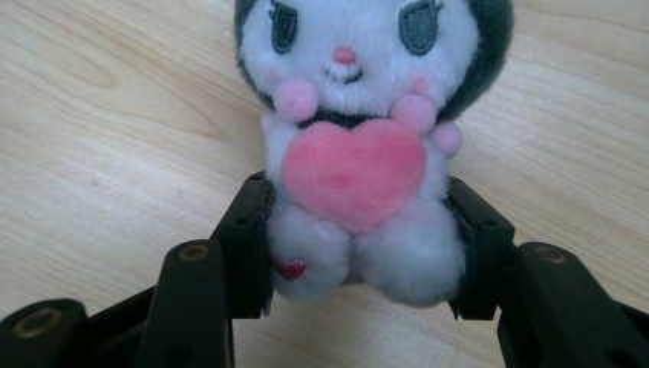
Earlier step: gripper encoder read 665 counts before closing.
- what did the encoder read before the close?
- 665 counts
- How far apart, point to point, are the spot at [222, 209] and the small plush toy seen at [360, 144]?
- It comes to 89 mm.
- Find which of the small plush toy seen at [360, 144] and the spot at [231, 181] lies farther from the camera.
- That would be the spot at [231, 181].
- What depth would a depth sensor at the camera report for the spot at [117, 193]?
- Maybe 133 mm.
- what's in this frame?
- A plush toy with a pink heart on its front sits between two black gripper fingers over a light wood-grain surface.
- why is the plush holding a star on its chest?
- It's a heart, not a star.
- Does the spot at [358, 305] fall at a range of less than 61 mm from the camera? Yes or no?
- No.
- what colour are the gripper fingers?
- The gripper fingers are black.
